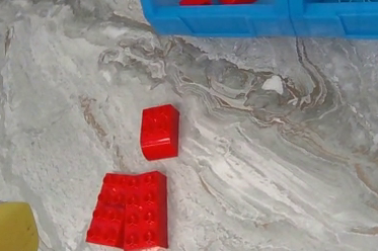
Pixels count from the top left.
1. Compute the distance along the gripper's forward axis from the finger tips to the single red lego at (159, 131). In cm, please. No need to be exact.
24
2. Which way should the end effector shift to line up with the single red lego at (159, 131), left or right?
left
